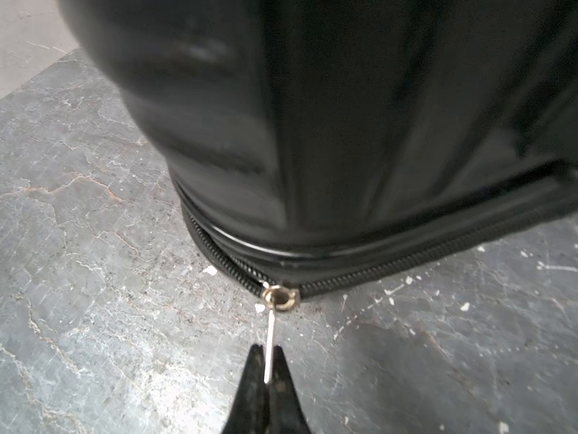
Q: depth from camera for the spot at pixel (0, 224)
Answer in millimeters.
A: 244 mm.
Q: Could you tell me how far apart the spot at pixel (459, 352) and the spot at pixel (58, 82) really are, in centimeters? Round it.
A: 59 cm.
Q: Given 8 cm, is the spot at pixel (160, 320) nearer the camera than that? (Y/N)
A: N.
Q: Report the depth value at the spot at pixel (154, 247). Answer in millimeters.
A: 216 mm.
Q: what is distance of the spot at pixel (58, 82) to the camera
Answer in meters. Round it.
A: 0.36 m.
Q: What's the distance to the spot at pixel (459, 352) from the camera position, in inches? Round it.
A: 7 in.
